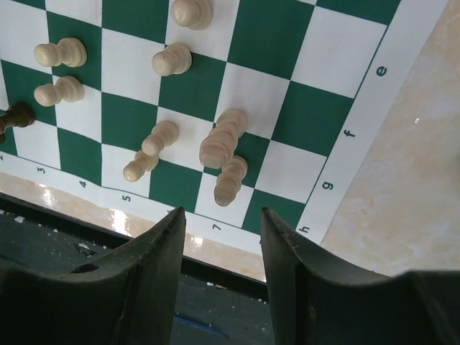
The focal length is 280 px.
How far sideways must you move the gripper to be aligned with the dark brown pawn at pixel (19, 115) (inches)? Leave out the unit. Use signs: + is right.
Answer: -5.4
Is the board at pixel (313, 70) at a distance of less than 4.6 in from the tips of the gripper fingers? Write 1 for yes and 0 for no.
Answer: 1
If we only count the gripper's forward direction, how far is the dark brown pawn at pixel (19, 115) from the fingertips (inches)? Leave out the unit.
Answer: 2.8
